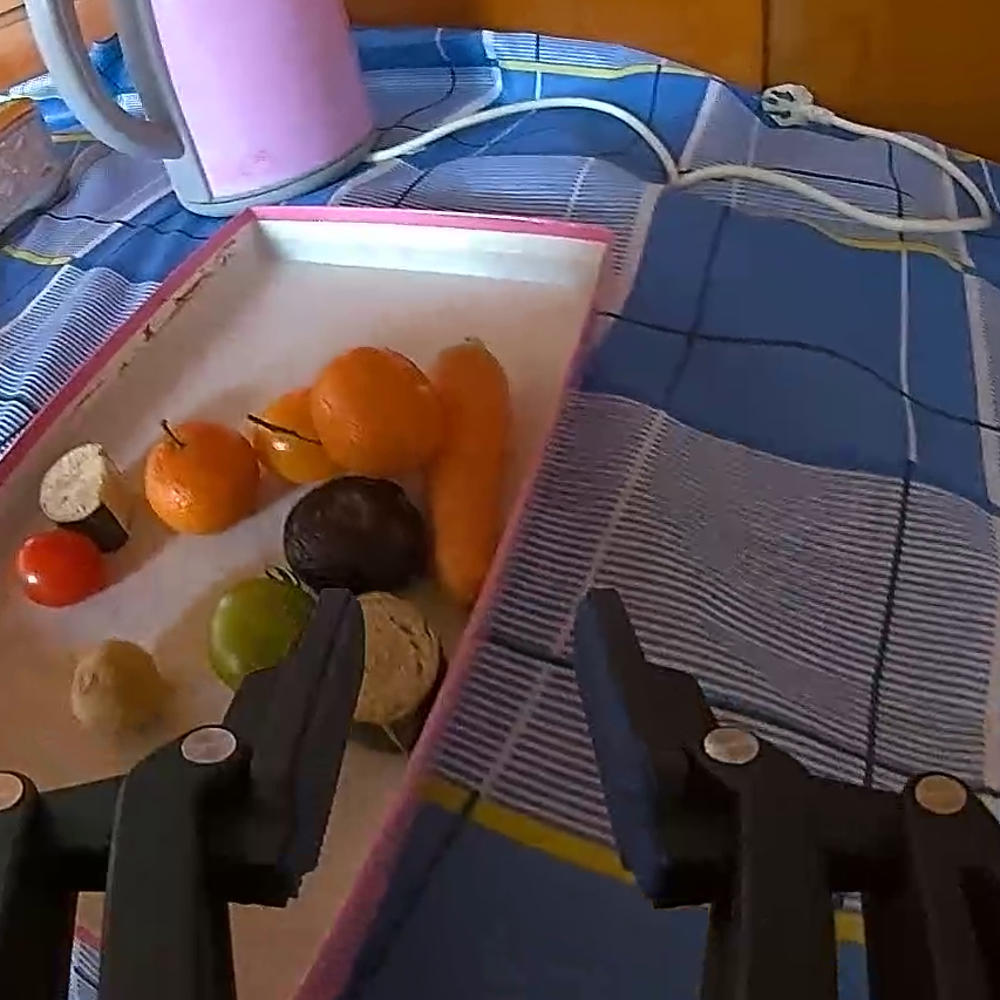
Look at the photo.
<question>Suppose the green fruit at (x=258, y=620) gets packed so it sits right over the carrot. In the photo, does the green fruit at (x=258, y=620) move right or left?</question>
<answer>right</answer>
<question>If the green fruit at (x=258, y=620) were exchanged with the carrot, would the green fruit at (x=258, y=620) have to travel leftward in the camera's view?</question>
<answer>no</answer>
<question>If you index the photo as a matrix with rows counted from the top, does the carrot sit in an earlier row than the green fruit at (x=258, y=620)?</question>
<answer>yes</answer>
